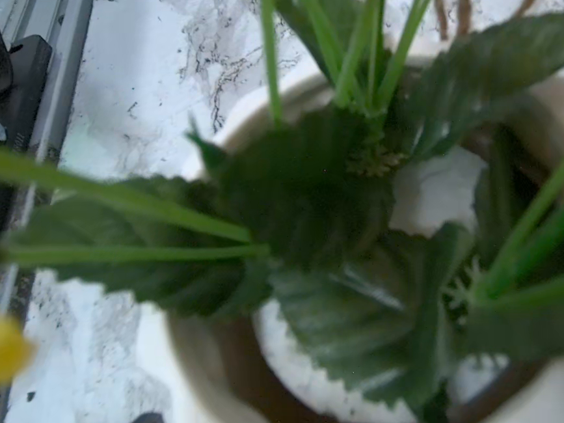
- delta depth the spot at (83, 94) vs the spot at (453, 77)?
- 203 mm
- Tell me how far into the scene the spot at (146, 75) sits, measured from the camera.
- 265 mm
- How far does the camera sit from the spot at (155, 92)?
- 254 mm
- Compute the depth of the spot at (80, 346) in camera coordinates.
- 188 mm
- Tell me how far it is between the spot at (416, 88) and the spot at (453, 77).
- 8 mm
